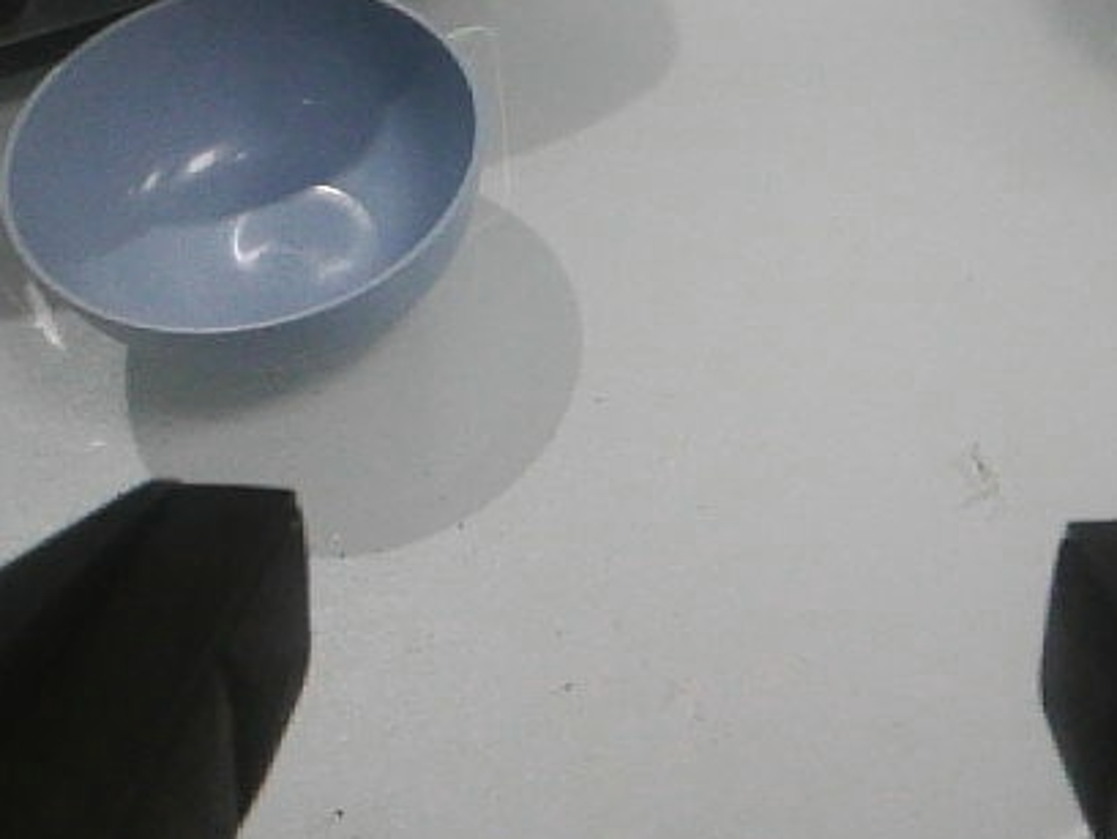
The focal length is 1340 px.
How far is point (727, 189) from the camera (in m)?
0.446
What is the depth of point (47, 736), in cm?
7.9
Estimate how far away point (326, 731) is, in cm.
34.2
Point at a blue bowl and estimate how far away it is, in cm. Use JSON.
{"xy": [249, 157], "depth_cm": 43.8}
